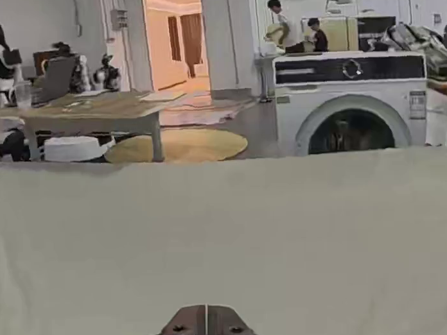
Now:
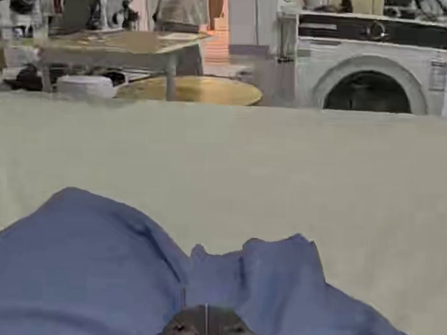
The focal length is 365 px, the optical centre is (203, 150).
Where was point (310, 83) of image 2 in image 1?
[293, 129]
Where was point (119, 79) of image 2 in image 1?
[106, 138]
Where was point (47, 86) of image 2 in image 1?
[35, 152]
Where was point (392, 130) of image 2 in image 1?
[378, 167]
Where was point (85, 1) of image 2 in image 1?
[66, 64]
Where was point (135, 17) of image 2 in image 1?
[115, 74]
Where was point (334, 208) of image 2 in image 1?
[327, 263]
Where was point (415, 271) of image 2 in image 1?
[410, 318]
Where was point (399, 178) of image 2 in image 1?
[388, 222]
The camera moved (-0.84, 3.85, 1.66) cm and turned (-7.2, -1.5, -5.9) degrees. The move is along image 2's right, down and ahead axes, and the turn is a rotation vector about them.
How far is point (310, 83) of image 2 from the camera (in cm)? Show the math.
Match in image 1: (293, 129)
Lens distortion: small
Without the rotation = (293, 129) rotated by (7.2, 1.5, 5.9) degrees = (309, 92)
Parallax in y = 92 − 83 = 9 px, too small to triangulate
Depth by eye ≈ 130.8 cm
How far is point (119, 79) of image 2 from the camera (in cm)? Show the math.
Match in image 1: (106, 138)
Lens distortion: small
Without the rotation = (106, 138) rotated by (7.2, 1.5, 5.9) degrees = (119, 82)
Parallax in y = 82 − 79 = 3 px, too small to triangulate
Depth by eye ≈ 323.9 cm
